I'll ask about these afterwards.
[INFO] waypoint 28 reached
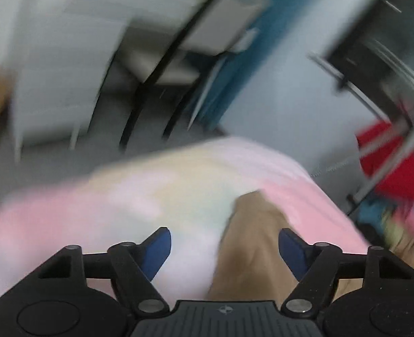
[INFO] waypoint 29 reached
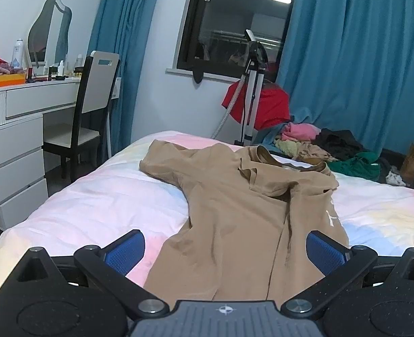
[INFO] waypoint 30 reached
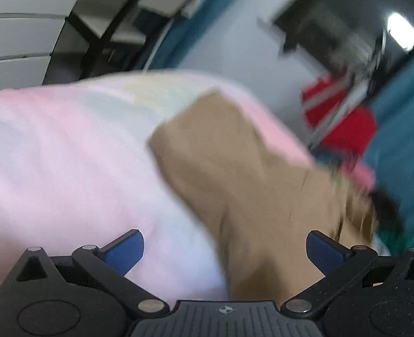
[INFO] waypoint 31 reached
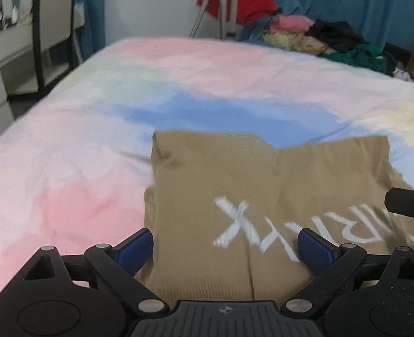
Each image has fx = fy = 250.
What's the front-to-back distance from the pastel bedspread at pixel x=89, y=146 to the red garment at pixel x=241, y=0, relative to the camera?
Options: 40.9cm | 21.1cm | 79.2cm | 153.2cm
79.2cm
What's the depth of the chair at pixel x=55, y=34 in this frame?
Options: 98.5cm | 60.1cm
98.5cm
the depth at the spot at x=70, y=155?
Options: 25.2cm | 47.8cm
25.2cm
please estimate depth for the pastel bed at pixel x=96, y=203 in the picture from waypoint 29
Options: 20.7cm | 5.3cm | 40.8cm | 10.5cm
40.8cm
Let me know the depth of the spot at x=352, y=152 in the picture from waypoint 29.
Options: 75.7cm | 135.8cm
135.8cm
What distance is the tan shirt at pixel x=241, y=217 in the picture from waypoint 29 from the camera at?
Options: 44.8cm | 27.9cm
44.8cm
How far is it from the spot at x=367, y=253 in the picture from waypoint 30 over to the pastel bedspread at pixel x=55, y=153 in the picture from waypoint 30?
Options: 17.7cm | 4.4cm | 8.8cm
17.7cm
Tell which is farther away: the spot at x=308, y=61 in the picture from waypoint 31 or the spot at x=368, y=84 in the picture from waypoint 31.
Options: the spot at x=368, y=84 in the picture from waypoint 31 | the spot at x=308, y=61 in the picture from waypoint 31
the spot at x=308, y=61 in the picture from waypoint 31
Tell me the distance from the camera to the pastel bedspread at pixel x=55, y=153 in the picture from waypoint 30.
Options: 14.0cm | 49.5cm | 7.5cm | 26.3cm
14.0cm
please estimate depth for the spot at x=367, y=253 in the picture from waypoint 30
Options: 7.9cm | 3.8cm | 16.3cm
7.9cm
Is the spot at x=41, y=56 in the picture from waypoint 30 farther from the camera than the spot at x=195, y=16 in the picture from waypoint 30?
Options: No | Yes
No
